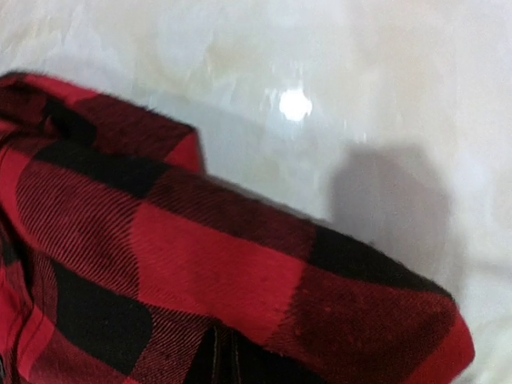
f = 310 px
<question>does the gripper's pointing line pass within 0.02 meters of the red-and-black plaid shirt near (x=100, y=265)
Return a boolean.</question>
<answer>False</answer>
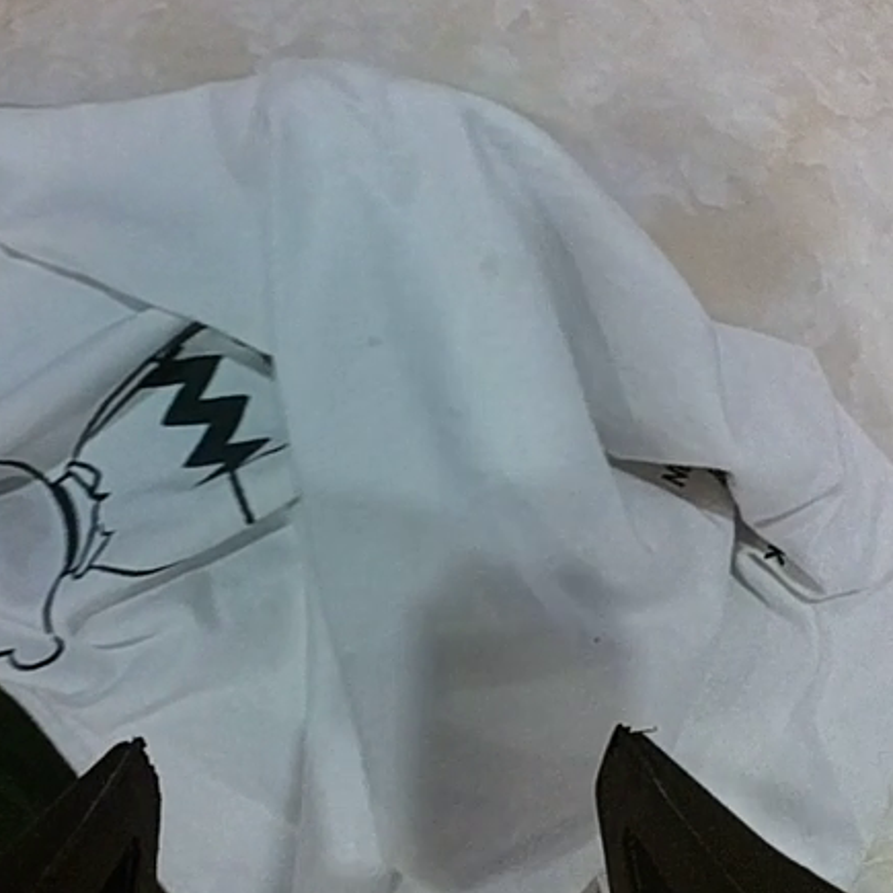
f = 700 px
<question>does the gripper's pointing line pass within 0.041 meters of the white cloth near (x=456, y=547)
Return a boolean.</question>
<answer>True</answer>
